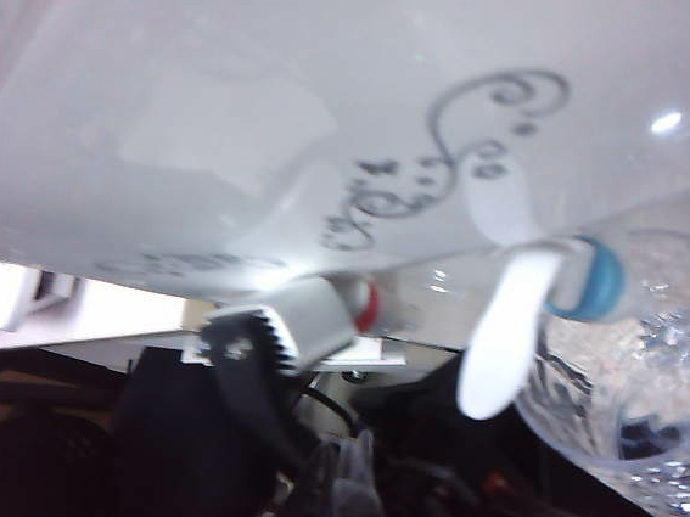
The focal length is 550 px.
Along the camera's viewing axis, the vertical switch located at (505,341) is 148 mm out.
